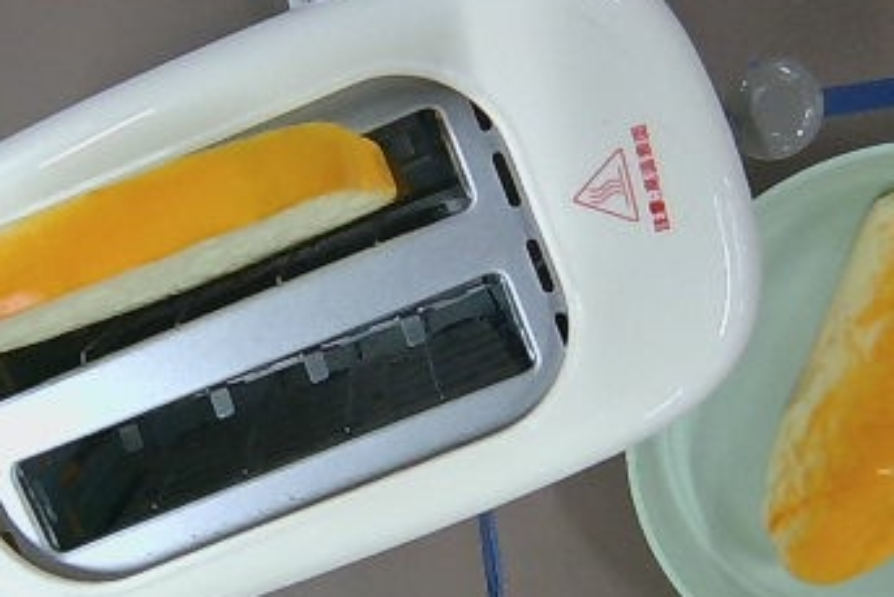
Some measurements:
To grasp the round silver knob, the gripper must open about 2.1 cm.
